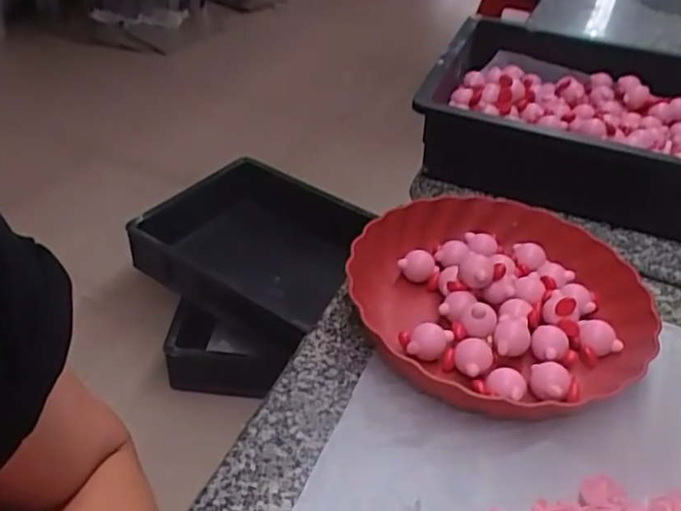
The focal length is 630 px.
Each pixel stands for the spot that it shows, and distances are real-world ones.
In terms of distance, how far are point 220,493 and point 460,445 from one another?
0.170 m

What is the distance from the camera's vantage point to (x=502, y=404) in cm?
43.6

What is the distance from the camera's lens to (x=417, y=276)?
586 mm

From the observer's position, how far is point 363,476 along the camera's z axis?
42.6 cm

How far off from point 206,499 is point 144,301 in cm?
121.8

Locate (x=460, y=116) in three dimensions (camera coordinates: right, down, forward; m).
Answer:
(0.128, -0.149, 0.675)

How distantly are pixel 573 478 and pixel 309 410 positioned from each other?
0.189 m

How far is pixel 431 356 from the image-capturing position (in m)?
0.505

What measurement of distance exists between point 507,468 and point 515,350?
0.104m

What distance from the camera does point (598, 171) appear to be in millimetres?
640

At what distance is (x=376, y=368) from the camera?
49.8cm

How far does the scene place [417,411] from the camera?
470mm

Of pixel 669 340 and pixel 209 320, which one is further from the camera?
pixel 209 320

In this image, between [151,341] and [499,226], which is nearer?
[499,226]

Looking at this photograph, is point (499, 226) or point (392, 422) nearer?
point (392, 422)

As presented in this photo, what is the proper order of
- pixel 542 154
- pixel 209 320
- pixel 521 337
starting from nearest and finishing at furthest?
pixel 521 337
pixel 542 154
pixel 209 320

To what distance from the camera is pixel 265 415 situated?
0.460m

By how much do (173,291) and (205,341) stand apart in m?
0.147

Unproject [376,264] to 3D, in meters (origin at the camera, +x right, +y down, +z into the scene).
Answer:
(0.033, 0.009, 0.580)

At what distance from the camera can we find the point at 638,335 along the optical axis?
524 millimetres

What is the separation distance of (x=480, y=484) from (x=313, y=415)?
0.417 ft

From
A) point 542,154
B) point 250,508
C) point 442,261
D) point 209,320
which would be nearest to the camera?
point 250,508

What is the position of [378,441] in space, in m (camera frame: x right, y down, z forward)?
(0.027, 0.133, 0.449)
